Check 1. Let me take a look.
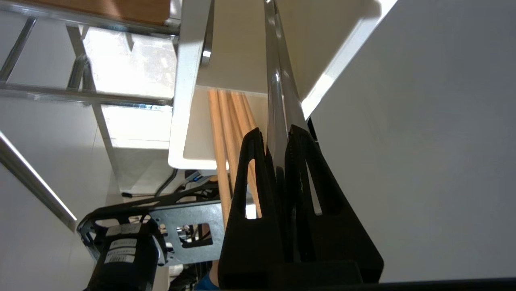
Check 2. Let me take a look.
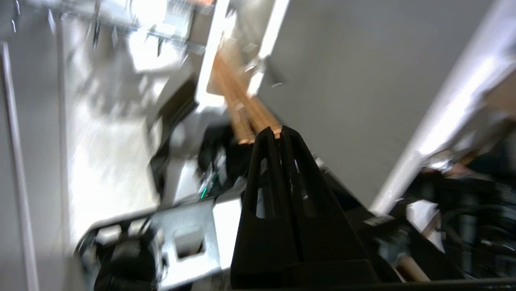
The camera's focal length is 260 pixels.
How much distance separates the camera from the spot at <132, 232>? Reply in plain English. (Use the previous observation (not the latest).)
Looks like 431 mm.

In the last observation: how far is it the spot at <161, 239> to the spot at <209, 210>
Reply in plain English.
About 99 mm, straight-line.

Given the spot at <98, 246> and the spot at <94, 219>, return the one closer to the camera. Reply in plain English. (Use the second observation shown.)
The closer one is the spot at <98, 246>.

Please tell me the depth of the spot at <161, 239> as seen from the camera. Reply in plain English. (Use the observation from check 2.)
476 mm from the camera.

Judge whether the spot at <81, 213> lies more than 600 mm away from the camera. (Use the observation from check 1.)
yes

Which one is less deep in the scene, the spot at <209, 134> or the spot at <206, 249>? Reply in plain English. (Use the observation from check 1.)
The spot at <209, 134> is nearer the lens.

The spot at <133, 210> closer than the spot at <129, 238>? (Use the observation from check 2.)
no

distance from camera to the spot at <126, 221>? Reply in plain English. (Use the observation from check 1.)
It's about 435 mm away.

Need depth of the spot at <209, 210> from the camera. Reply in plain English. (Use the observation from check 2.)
500 mm, roughly.

